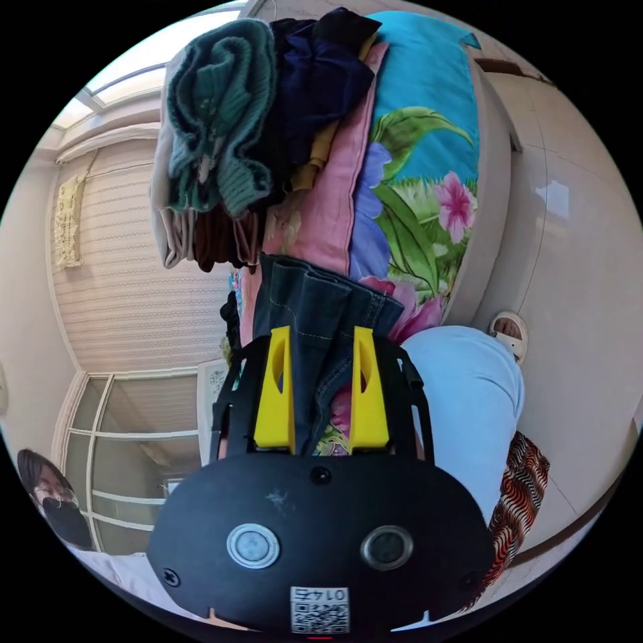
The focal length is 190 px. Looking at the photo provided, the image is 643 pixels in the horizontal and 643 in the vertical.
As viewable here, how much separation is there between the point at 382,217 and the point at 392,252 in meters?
0.04

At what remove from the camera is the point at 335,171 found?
15.9 cm

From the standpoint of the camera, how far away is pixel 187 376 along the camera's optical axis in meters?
1.85

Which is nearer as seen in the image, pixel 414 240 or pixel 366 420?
pixel 366 420

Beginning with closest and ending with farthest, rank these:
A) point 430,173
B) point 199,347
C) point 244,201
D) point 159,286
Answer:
point 430,173 → point 244,201 → point 159,286 → point 199,347

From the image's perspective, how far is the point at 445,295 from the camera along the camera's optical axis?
18.9cm

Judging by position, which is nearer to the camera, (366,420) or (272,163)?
(366,420)

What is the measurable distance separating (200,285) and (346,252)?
1874 millimetres

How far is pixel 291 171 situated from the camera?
178mm

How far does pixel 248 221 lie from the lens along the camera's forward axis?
437 millimetres

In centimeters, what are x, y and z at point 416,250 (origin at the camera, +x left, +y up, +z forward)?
(-9.3, 7.4, 16.1)

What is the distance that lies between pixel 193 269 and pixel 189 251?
4.443 feet

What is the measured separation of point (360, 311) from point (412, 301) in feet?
0.19

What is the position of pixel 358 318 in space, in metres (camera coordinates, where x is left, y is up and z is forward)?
(-0.040, 0.008, 0.197)

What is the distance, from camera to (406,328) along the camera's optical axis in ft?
0.68

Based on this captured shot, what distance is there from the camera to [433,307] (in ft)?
0.64

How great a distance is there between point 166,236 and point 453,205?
0.58m

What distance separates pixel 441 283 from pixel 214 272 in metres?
1.91

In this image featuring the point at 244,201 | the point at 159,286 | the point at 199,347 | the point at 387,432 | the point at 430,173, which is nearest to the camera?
the point at 387,432

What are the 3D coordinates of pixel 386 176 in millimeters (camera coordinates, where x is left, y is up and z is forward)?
(-62, 139, 135)

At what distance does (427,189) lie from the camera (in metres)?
0.13

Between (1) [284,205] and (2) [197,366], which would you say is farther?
(2) [197,366]

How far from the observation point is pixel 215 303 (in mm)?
1753
